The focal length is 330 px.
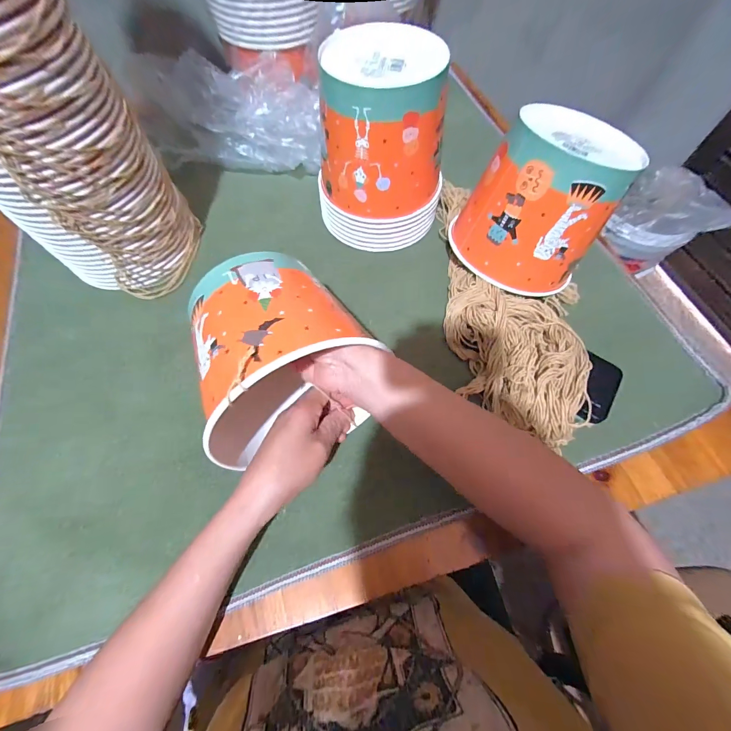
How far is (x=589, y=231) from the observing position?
337mm

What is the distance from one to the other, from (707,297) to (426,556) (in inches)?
61.42

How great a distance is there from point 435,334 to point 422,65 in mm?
273

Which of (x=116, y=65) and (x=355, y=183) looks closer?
(x=355, y=183)

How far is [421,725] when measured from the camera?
0.187 m

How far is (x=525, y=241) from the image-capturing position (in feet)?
1.142

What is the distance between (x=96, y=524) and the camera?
308 millimetres

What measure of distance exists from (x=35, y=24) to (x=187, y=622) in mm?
451

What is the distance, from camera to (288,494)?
0.865 feet

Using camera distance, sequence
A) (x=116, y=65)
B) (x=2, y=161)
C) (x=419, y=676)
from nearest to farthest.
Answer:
(x=419, y=676), (x=2, y=161), (x=116, y=65)

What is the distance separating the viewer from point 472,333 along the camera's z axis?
0.367 meters

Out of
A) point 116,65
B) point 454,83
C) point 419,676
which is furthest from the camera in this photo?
point 454,83

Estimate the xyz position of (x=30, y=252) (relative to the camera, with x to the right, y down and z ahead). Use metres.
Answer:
(-0.463, -0.157, 0.460)

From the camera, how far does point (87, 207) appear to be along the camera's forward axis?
1.092 ft

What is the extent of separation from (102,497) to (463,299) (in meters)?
0.420

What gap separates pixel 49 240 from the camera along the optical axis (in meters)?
0.379

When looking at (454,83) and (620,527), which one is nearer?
(620,527)

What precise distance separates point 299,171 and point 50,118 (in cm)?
31.8

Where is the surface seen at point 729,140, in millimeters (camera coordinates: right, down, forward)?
(1167, -722, 1070)

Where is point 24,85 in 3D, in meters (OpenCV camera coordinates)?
(-0.261, -0.215, 0.256)

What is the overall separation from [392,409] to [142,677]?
0.769 feet

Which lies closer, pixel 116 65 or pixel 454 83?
pixel 116 65

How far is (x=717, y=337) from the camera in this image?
118.9 cm
